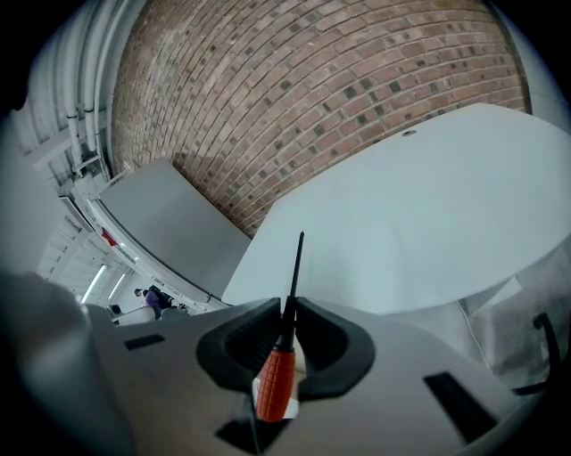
The distance from the camera to pixel (273, 289) is 30cm.
Of pixel (273, 111) and pixel (244, 193), the camera is farther from pixel (244, 193).
The actual distance between pixel (335, 227) and pixel (273, 289) is close to 21cm.
Comparing pixel (236, 126) with pixel (354, 267), the nearer to the camera is pixel (354, 267).
The image puts pixel (335, 227) at a depth of 30cm.
The camera's distance to pixel (185, 267) comes out to 60cm.
From pixel (273, 111) to pixel (185, 267) it is 88cm.
